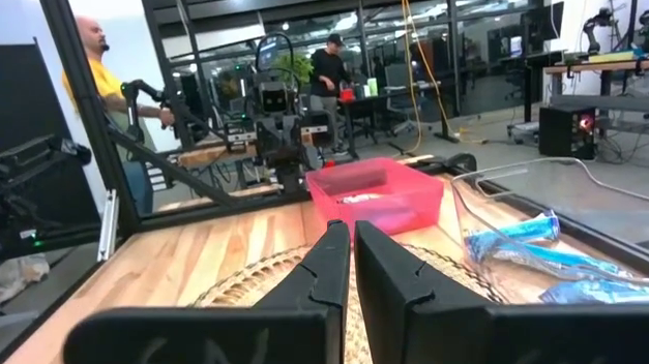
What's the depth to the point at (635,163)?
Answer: approx. 109.5 in
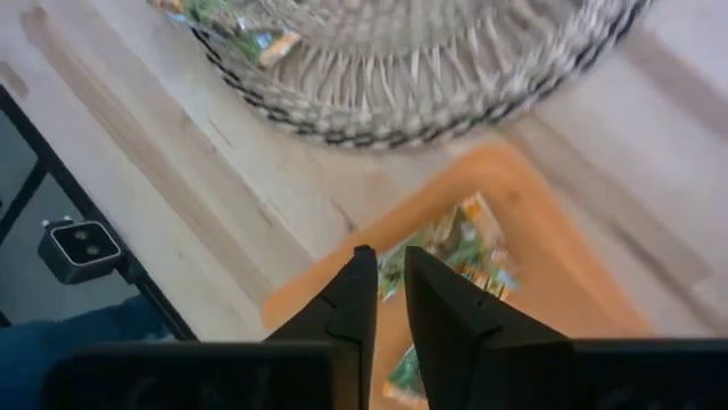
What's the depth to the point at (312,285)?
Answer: approx. 11.7 in
